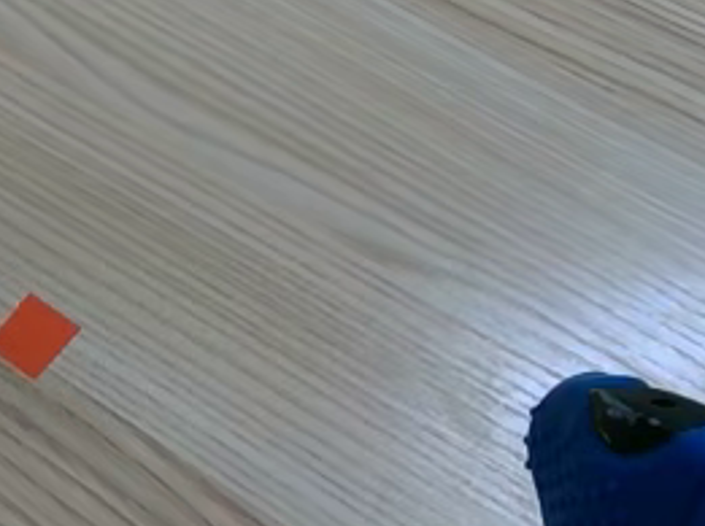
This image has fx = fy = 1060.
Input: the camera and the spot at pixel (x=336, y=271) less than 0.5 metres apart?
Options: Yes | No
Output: Yes
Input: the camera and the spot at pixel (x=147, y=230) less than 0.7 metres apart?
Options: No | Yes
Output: Yes
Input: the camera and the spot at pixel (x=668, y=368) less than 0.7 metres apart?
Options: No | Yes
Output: Yes
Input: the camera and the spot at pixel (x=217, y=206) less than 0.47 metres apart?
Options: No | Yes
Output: Yes
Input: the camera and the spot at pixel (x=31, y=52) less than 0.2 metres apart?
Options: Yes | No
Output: No
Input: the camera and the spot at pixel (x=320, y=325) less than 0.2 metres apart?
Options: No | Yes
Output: No
